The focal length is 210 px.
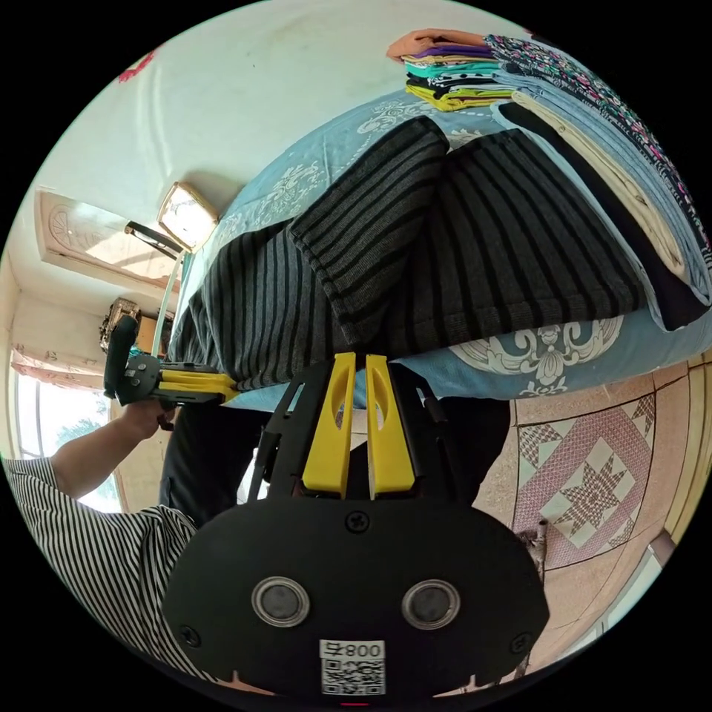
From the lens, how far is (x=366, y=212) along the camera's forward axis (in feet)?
0.735

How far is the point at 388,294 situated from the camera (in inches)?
8.54

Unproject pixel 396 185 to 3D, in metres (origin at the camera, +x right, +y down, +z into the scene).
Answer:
(0.051, -0.226, 0.205)

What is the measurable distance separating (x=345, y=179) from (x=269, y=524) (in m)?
0.374

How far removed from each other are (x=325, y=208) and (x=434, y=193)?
0.154 m

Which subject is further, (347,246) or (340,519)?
(347,246)

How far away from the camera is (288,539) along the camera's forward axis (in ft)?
0.131

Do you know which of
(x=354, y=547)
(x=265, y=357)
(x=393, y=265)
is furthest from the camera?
(x=265, y=357)

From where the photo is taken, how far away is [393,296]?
0.220 metres

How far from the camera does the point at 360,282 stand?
21.7 cm

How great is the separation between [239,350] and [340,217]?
288 mm

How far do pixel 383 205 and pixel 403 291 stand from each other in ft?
0.385

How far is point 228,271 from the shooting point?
36.6 cm

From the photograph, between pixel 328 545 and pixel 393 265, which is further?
pixel 393 265

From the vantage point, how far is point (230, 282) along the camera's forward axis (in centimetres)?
36.9

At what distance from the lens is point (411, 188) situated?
0.195 metres

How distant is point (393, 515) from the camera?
4.6 cm

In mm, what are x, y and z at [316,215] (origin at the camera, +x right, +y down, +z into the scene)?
(-59, -217, 259)

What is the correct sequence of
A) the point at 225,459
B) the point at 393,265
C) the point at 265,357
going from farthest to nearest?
1. the point at 225,459
2. the point at 265,357
3. the point at 393,265

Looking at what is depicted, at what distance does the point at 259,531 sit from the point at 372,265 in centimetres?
23.4

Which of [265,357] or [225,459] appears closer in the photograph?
[265,357]

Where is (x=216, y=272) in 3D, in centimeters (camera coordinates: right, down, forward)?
(-30.5, -19.5, 36.7)

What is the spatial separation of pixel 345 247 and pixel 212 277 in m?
0.335
